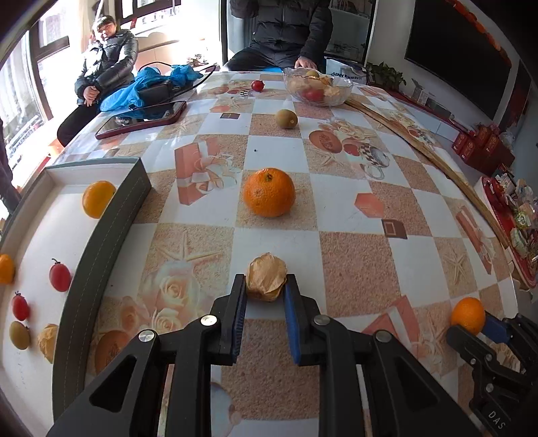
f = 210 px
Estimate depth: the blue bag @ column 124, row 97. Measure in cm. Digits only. 27.6
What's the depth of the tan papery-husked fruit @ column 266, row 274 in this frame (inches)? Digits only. 4.3
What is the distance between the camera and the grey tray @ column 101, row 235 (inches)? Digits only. 4.4
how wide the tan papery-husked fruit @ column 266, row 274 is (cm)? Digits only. 2.1
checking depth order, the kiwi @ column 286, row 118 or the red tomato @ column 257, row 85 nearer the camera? kiwi
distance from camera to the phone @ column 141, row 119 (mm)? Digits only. 249
